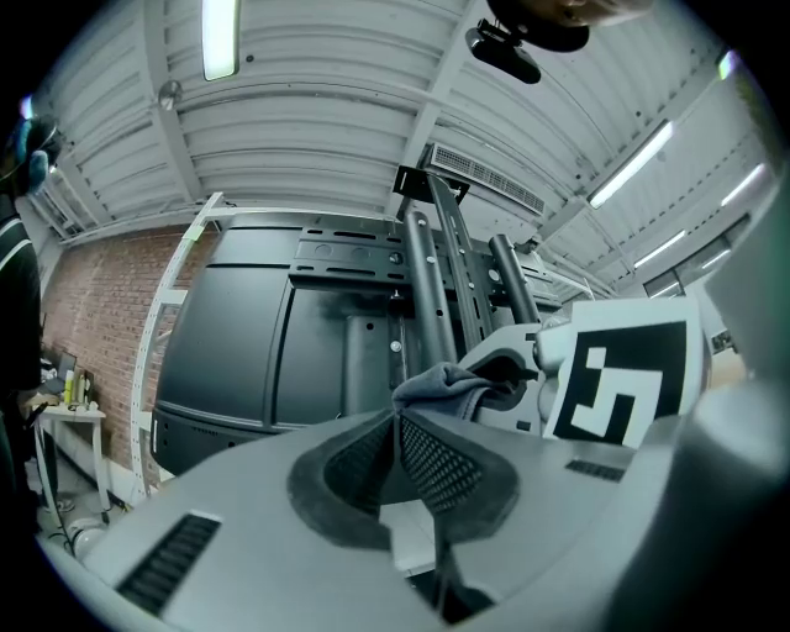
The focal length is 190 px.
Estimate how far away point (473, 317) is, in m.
0.320
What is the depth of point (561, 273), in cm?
213.7
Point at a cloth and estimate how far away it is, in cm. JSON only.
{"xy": [448, 389], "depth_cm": 14.1}
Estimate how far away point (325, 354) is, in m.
0.312
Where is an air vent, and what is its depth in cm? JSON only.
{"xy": [448, 158], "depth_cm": 110.3}
